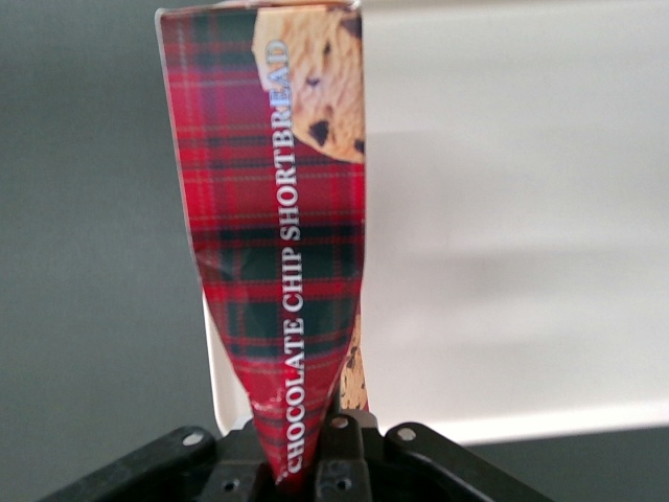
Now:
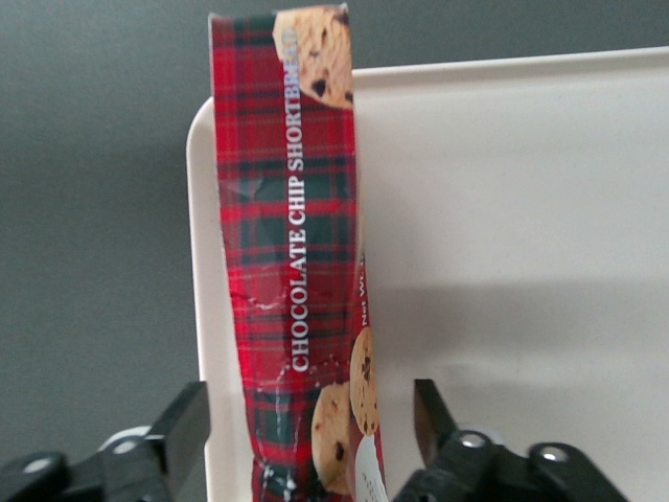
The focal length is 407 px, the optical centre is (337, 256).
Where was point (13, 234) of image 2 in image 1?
[38, 131]
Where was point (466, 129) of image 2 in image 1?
[409, 43]
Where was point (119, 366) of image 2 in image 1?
[133, 237]
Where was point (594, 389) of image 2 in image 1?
[501, 253]
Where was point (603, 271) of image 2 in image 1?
[514, 162]
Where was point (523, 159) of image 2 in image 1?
[454, 69]
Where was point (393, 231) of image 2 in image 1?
hidden
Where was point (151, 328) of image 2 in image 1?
[156, 207]
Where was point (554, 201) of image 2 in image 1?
[478, 105]
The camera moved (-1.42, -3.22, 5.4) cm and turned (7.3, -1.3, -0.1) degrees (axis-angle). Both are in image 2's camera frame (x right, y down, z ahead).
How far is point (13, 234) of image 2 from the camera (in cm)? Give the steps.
Match in image 1: (38, 131)
Lens distortion: small
With the camera's turn undone = (38, 131) rotated by (-7.3, 1.3, 0.1) degrees = (61, 187)
Shift in x = 61 − 13 = 48 px
Pixels from centre = 61 − 337 = -276 px
Depth = (focal length × move right − pixels from centre × move ahead) ÷ shift = (407 × (-1.42) − (-276) × 5.4) ÷ 48 = (-577.94 − (-1490.4)) ÷ 48 = 912.46 ÷ 48 = 19.0 cm
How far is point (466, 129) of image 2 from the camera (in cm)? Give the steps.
Match in image 1: (409, 43)
Lens distortion: small
With the camera's turn undone = (409, 43) rotated by (-7.3, 1.3, 0.1) degrees = (415, 105)
Shift in x = 415 − 466 = -51 px
Pixels from centre = 415 − 337 = 78 px
Depth = (focal length × move right − pixels from centre × move ahead) ÷ shift = (407 × (-1.42) − 78 × 5.4) ÷ (-51) = (-577.94 − 421.2) ÷ (-51) = -999.14 ÷ (-51) = 19.6 cm
